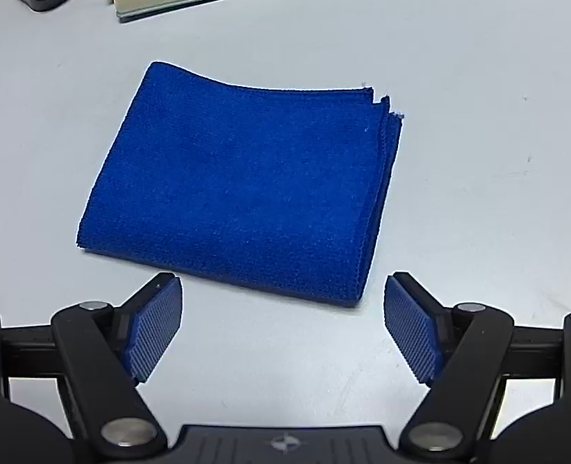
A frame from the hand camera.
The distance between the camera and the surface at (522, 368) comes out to 3.5 inches.
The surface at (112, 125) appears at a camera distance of 14.0 inches.
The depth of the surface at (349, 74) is 13.2 inches.
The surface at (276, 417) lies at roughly 9.7 inches from the camera.
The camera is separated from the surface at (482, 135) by 11.7 inches.
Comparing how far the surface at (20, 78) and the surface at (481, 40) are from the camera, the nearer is the surface at (481, 40).
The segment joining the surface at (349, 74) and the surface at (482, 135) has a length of 3.9 inches.
